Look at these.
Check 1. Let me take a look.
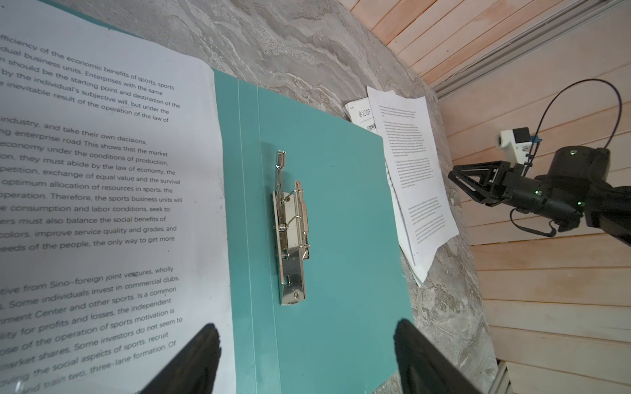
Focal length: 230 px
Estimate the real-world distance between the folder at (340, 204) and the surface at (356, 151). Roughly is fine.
approximately 89 millimetres

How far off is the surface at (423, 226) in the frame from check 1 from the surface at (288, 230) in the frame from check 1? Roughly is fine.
approximately 321 millimetres

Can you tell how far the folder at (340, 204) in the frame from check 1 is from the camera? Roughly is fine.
approximately 281 millimetres

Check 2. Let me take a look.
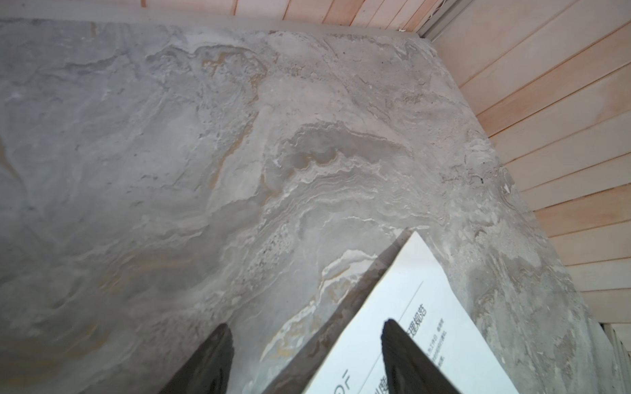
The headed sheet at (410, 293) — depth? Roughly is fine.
approximately 184 millimetres

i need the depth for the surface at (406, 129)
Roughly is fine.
approximately 291 millimetres

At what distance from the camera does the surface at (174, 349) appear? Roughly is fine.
approximately 95 millimetres

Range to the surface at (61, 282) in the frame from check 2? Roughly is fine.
approximately 83 millimetres

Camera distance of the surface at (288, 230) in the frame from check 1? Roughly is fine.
approximately 211 millimetres

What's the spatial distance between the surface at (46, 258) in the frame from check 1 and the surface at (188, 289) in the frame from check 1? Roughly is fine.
approximately 73 millimetres

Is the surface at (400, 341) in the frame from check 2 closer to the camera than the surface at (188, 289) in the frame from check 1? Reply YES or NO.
YES

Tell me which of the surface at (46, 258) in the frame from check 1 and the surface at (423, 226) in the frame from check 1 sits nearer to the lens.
the surface at (46, 258) in the frame from check 1

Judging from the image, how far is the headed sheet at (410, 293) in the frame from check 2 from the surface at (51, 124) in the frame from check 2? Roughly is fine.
approximately 235 millimetres

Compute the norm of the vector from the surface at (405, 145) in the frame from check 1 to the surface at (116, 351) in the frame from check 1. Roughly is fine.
approximately 475 millimetres

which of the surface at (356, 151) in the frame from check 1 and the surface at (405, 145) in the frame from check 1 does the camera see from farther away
the surface at (405, 145) in the frame from check 1

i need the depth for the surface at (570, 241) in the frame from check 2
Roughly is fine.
approximately 513 millimetres

